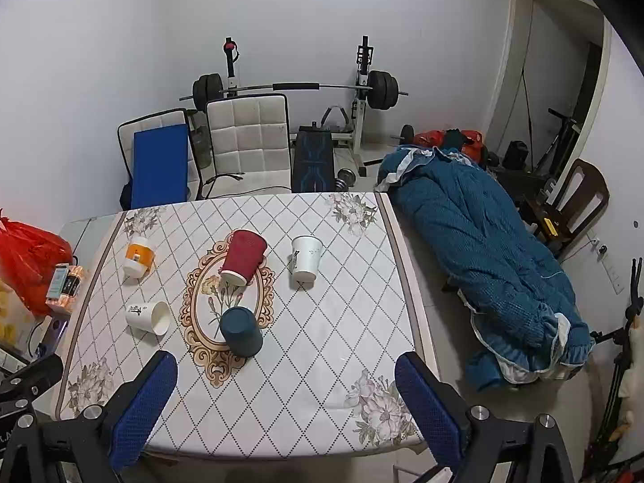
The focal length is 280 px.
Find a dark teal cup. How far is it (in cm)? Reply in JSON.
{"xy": [241, 331], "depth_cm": 44.6}
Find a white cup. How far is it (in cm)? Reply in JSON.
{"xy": [306, 259], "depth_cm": 58.3}
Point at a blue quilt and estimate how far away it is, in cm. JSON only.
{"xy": [488, 263], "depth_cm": 97.5}
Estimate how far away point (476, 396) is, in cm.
103.9
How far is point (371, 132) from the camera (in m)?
2.246
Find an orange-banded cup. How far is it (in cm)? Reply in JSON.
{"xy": [139, 255], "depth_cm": 60.7}
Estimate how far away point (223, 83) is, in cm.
171.4
